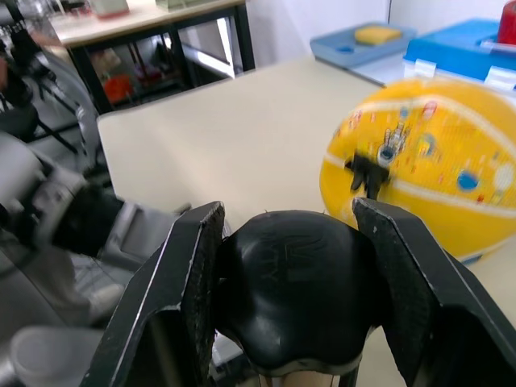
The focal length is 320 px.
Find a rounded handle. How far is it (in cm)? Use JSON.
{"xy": [290, 282], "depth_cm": 7.0}
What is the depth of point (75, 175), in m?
0.27
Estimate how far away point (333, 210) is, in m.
0.29
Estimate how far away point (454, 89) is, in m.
0.24
